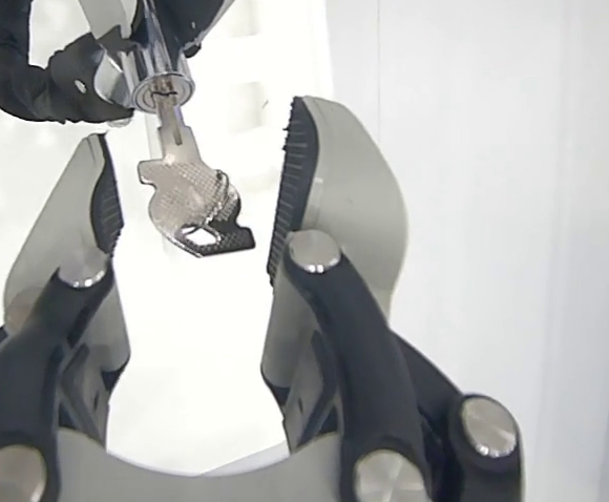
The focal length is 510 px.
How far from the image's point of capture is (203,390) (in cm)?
59.9

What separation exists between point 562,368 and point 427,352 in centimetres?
85.0

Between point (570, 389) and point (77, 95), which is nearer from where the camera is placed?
point (77, 95)

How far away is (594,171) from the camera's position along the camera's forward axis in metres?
2.191

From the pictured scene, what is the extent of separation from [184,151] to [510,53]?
6.071ft

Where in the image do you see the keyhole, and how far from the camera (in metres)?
[163, 92], 0.133 metres

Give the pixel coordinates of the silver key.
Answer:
(184,188)

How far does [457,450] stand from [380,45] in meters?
1.439

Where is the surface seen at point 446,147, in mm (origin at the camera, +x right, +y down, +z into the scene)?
(438, -322, 1629)

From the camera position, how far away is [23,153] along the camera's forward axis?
41.2 cm

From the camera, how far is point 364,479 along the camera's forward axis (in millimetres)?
66

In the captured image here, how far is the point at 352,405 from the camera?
7.3cm

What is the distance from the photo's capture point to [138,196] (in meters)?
0.488

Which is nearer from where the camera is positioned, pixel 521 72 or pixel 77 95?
pixel 77 95

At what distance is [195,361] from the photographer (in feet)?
1.912

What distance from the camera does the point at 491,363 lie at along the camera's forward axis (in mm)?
2035

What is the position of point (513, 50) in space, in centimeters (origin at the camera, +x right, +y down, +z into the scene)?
(71.0, -67.1, 171.5)

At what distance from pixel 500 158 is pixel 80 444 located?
188.9 cm

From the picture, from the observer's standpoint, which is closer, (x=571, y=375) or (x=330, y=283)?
(x=330, y=283)
